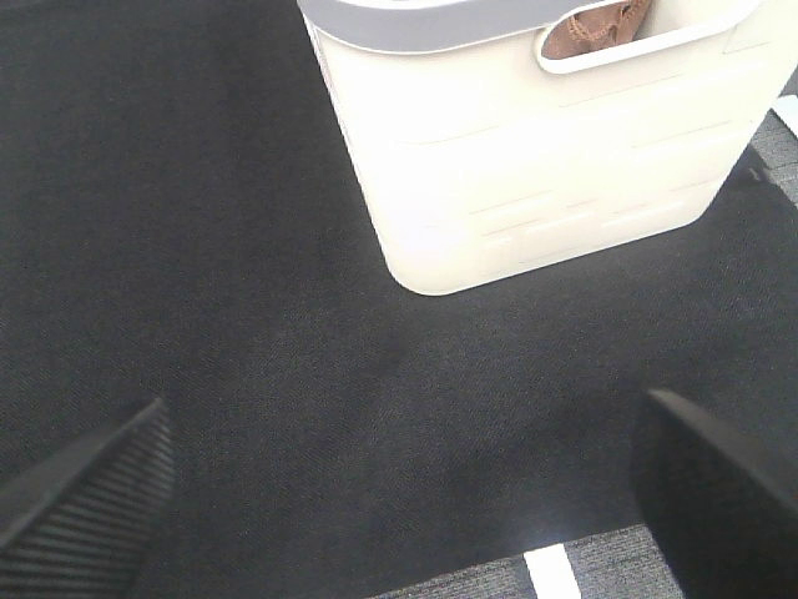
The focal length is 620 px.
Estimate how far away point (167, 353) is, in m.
0.38
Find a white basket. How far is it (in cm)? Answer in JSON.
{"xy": [505, 161], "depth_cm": 28.3}
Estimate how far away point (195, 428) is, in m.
0.35
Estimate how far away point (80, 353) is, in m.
0.38
